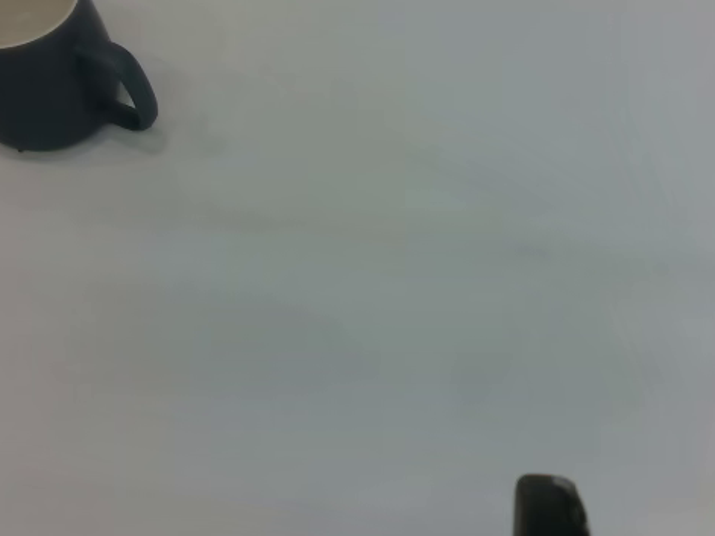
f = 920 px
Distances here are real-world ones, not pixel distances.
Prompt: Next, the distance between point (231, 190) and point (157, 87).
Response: 9.5 cm.

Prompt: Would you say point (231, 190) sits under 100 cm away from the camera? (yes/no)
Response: Yes.

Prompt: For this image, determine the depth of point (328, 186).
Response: 56.4 cm.

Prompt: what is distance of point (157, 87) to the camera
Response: 60.2 cm.

